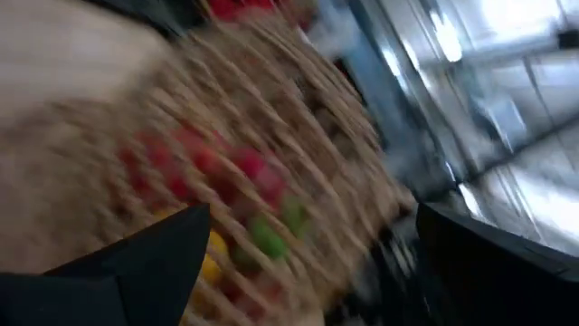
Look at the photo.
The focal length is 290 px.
Laterally, the basket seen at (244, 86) lies away from the gripper tips by 46 mm left.
To aim directly at the basket, the end effector must shift, in its own camera frame, up.
Along where the gripper points, the separation between its tips and the basket is 133 mm.
